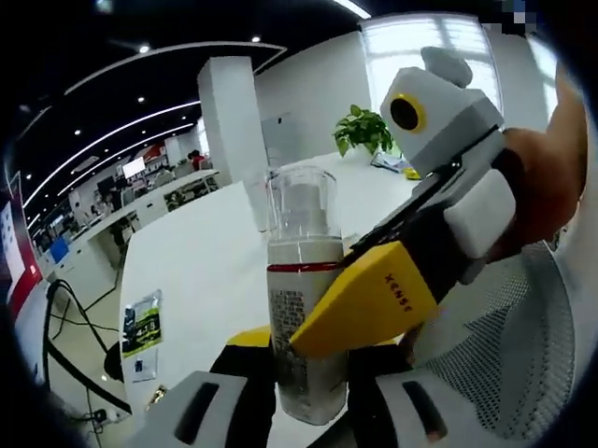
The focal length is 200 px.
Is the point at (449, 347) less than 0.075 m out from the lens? no
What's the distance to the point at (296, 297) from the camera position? 0.069 m
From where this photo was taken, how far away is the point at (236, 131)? 2.419 m
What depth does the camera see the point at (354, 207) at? 0.566 m
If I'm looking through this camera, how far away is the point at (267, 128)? 3.294 m
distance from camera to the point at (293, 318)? 0.069 m
